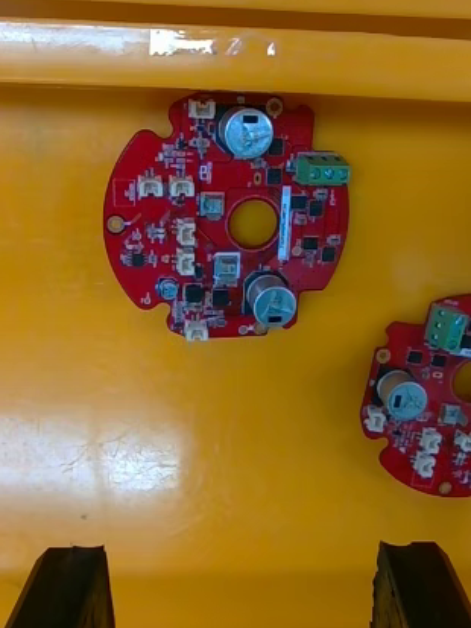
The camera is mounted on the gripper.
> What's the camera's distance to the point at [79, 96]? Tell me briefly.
20.7 centimeters, roughly.
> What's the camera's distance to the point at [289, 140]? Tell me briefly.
21.1 centimeters, roughly.
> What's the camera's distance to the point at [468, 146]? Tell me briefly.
22.0 centimeters, roughly.
